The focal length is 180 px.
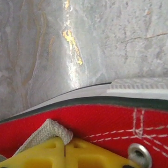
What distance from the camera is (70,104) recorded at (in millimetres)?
82

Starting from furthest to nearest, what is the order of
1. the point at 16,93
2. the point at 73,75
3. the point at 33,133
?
1. the point at 16,93
2. the point at 73,75
3. the point at 33,133

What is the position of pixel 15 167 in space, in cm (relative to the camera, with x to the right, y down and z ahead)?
(-2.4, 3.0, 6.3)

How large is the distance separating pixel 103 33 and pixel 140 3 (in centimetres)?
2.2

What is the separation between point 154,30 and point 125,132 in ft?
0.161

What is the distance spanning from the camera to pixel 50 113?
85 millimetres

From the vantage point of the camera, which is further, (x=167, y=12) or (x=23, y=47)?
(x=23, y=47)

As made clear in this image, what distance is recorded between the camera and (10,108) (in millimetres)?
140

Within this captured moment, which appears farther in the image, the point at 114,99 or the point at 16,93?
the point at 16,93

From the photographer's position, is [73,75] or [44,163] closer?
[44,163]

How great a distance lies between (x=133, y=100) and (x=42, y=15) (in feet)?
0.259

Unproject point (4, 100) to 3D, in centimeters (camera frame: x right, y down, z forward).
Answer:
(-6.3, 1.3, 14.1)

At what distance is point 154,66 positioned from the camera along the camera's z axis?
0.090m

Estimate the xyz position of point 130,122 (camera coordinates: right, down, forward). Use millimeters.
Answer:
(16, 14, 68)

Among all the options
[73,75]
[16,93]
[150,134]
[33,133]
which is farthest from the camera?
[16,93]

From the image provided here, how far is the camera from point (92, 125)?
0.077m

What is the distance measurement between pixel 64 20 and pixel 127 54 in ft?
0.138

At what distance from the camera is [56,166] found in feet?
0.212

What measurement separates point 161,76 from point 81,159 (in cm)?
5.2

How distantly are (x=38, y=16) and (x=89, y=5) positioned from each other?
1.42 inches

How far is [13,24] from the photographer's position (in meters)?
0.124

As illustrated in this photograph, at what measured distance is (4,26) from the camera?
129mm

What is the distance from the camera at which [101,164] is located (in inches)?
2.84
